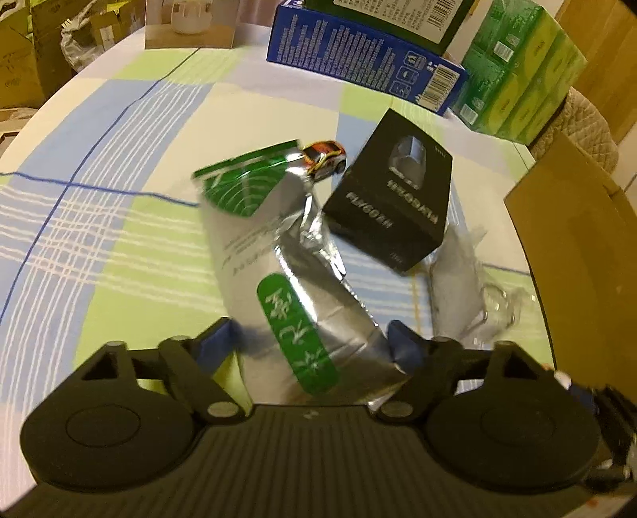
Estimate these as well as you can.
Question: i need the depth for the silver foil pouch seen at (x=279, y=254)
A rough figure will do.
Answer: 137 mm

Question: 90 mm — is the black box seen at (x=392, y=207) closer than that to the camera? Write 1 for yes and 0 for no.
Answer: 0

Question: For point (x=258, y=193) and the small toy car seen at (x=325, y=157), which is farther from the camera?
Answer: the small toy car seen at (x=325, y=157)

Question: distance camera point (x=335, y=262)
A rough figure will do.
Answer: 142 mm

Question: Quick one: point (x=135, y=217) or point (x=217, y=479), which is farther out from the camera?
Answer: point (x=135, y=217)

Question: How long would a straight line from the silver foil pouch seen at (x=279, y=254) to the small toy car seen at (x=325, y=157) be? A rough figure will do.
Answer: 128 mm

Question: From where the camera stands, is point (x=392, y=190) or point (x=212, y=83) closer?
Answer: point (x=392, y=190)

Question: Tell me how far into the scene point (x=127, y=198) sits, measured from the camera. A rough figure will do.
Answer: 187 mm

